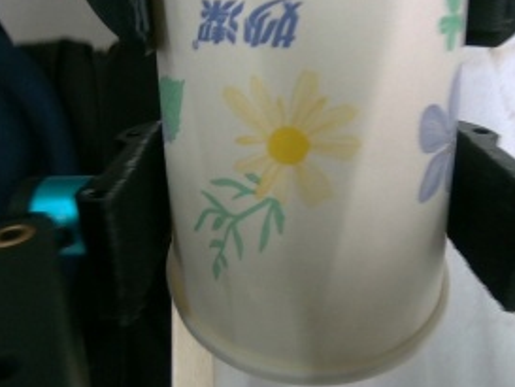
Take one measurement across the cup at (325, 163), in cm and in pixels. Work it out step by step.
Actual span ≈ 5.9 cm
Endpoints: (166, 163), (453, 163)
Apparent span = 453 − 166 = 287 px
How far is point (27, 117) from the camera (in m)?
0.27
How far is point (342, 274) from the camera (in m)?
0.08
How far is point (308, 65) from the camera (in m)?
0.07
